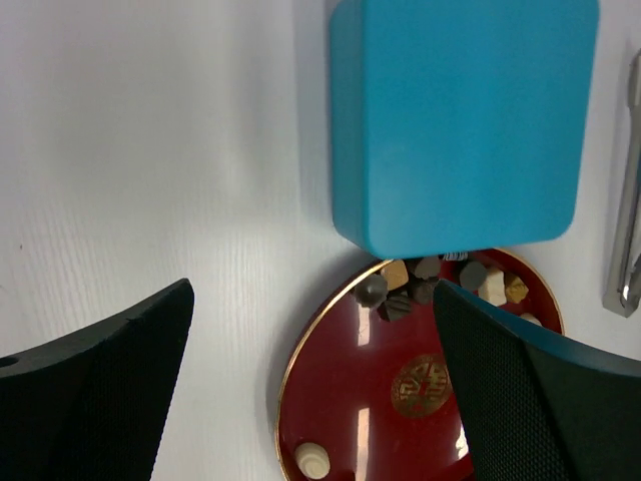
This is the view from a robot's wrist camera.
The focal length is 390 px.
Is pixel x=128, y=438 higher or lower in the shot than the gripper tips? Lower.
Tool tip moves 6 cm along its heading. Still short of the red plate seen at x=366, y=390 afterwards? No.
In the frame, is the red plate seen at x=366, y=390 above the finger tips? No.
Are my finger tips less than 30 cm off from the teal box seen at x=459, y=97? Yes.
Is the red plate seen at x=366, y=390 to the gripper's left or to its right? Right.
